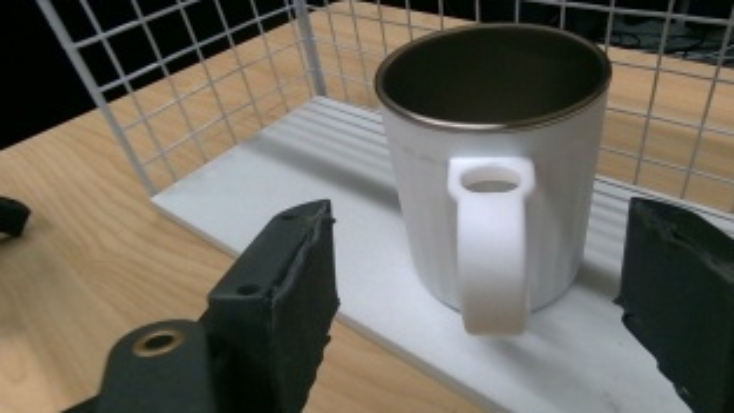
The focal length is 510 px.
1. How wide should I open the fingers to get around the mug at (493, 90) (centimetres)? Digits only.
7.4
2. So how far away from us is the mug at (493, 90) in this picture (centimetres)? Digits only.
23.3
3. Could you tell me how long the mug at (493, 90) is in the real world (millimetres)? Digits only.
125
